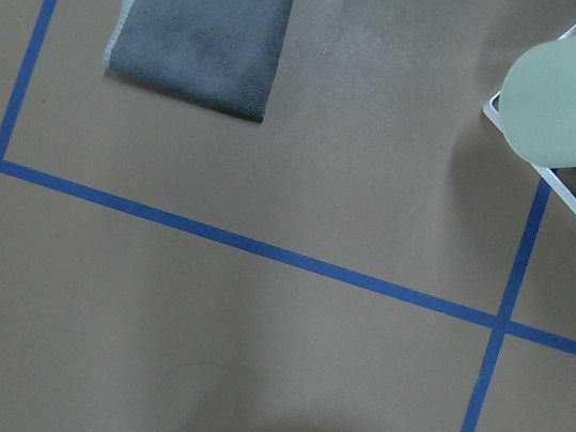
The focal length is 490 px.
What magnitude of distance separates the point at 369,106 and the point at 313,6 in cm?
8.6

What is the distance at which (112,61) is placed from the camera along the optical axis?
360 millimetres

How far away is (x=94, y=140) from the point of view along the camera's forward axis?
14.60 inches

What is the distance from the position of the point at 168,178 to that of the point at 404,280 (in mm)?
192

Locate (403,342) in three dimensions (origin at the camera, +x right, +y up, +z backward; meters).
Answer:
(0.085, -0.094, -0.365)

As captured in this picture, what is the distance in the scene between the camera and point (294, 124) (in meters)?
0.372

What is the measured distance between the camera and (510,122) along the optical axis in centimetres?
30.2

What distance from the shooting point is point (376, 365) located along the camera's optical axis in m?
0.365

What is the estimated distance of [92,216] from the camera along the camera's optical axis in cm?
36.8

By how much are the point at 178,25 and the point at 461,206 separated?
0.247 metres

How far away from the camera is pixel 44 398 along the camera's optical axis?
1.189 ft

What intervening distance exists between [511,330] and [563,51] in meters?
0.197

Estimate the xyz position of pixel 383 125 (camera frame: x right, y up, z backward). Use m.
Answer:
(0.071, 0.067, -0.372)

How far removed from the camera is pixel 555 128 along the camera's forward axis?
27.4cm

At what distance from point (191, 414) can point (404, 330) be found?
0.170 meters

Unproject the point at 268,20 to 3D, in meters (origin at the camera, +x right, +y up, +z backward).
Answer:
(-0.014, 0.143, -0.366)

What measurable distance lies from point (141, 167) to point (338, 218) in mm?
153

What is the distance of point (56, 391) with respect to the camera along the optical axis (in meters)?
0.363
